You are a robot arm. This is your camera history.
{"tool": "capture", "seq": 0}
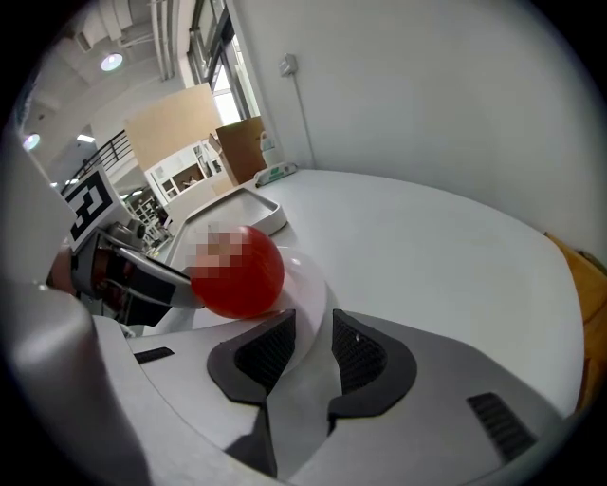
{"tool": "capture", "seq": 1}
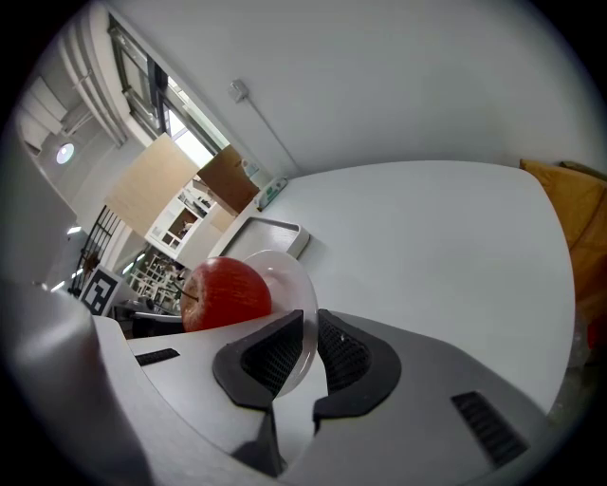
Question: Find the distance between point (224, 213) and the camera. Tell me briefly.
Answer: 158 centimetres or so.

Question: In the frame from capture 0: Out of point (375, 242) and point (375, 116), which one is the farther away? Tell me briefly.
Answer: Point (375, 116) is the farther one.

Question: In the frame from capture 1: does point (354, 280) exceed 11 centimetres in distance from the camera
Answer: Yes.

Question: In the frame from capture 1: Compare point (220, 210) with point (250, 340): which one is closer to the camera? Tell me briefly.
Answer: Point (250, 340) sits closer.

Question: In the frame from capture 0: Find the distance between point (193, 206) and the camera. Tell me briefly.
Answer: The depth is 132 centimetres.

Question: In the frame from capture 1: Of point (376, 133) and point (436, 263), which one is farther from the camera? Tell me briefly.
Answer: I think point (376, 133).

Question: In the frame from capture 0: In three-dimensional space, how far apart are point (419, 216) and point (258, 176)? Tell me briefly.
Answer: Looks like 56 centimetres.

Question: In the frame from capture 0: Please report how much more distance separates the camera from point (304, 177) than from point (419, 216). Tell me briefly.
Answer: It's 30 centimetres farther away.

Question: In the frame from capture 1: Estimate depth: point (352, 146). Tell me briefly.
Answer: Point (352, 146) sits about 46 centimetres away.

